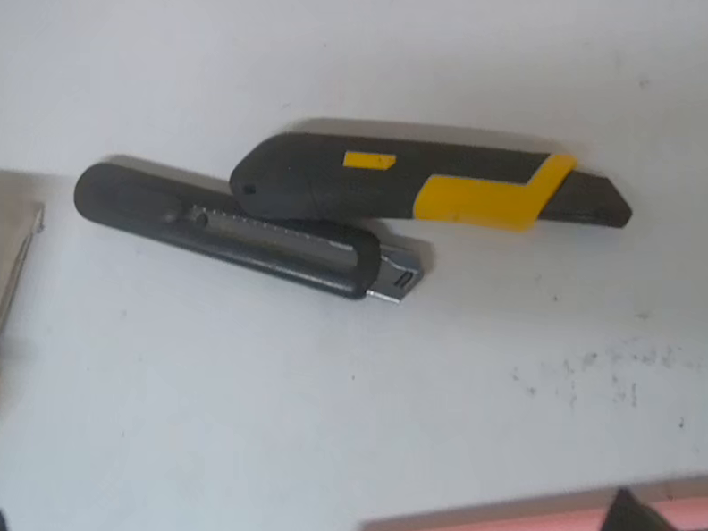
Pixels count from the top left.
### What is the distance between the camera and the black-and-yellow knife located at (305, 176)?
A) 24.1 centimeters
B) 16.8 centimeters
A

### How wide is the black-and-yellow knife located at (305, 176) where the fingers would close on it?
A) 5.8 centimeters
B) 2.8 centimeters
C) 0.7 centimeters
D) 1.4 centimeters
B

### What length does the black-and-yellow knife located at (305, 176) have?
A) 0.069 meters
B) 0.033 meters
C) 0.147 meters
C

